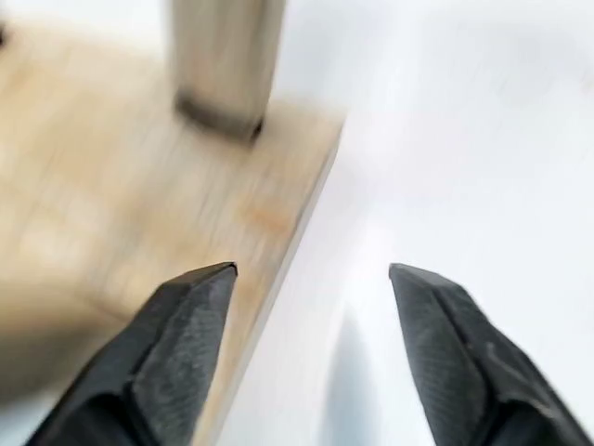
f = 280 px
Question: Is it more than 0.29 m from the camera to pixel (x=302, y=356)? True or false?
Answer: false

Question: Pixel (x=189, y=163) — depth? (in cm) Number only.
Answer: 13.4

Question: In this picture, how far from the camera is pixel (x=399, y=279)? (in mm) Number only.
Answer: 89

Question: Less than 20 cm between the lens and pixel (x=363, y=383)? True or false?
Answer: true

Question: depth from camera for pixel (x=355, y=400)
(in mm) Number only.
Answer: 113

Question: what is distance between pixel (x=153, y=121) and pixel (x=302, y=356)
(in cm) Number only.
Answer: 13.6

